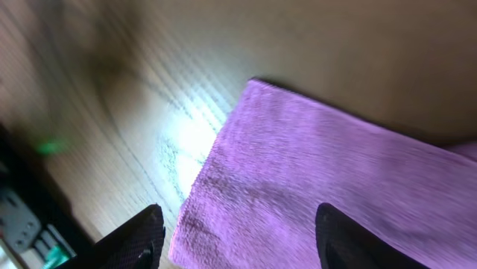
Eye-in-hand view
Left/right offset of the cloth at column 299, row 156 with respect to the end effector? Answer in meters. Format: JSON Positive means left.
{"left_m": -0.047}
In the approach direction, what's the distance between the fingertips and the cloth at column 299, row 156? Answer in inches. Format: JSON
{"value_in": 3.5}
